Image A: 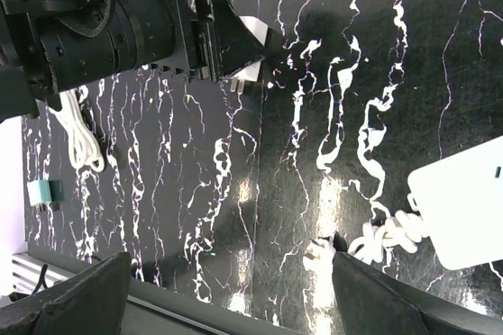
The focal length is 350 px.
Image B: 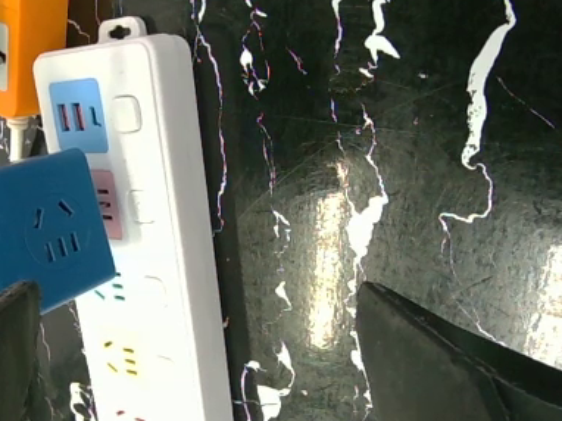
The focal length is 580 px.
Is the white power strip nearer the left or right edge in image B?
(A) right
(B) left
B
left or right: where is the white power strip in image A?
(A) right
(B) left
A
